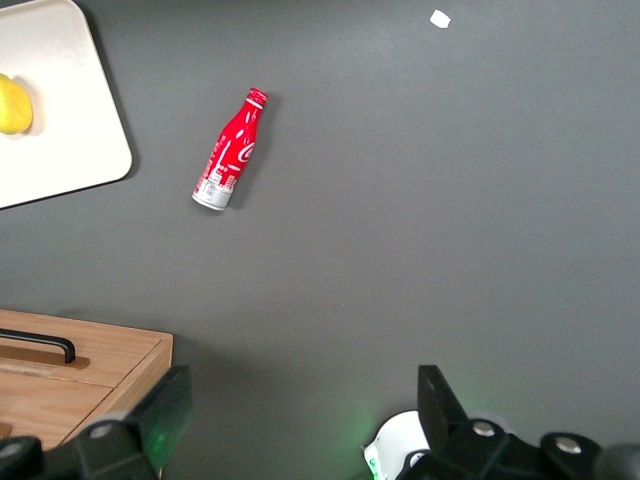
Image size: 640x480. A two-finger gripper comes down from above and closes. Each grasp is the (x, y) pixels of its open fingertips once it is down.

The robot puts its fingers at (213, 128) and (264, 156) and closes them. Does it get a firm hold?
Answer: Yes

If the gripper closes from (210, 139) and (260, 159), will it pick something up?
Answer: Yes

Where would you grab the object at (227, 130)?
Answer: [[213, 138], [256, 161]]

